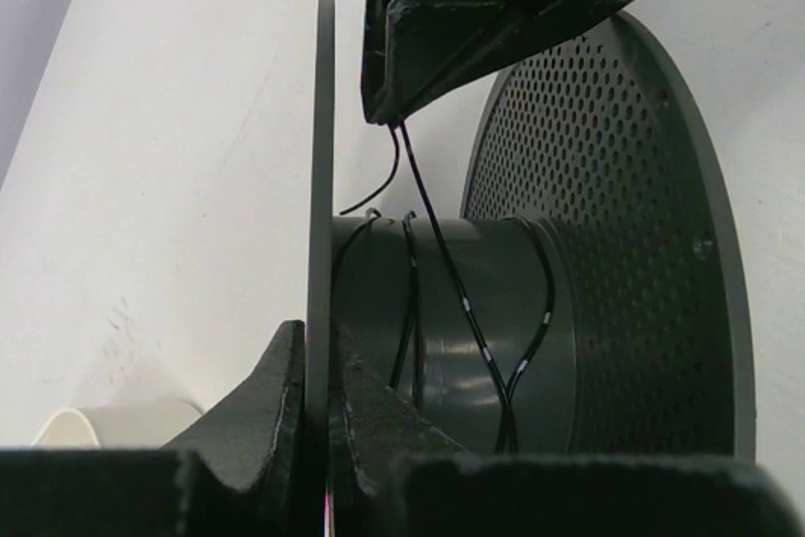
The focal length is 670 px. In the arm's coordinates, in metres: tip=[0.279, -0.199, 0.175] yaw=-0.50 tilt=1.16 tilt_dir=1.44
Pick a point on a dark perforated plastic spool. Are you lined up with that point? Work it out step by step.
Dark perforated plastic spool: pixel (596, 164)
Where the gripper would land if it went straight down: (419, 356)
Offset right in the image ~ 0.048 m
Offset up in the image ~ 0.047 m
Image right, in the arm's axes = (cos(yaw), sin(yaw)) = (cos(-0.50), sin(-0.50)) = (0.878, -0.479)
Image up, in the arm's axes = (-sin(yaw), cos(yaw)) = (0.479, 0.878)
Move = offset right * image right + offset up * image up = 0.048 * (0.878, -0.479) + 0.047 * (0.479, 0.878) = (0.065, 0.018) m
Target = tip + move = (0.279, -0.199) + (0.065, 0.018) = (0.344, -0.181) m
Distance to move = sqrt(0.065**2 + 0.018**2) = 0.067 m
Lined up (within 0.02 m)? 0.067 >= 0.02, so no
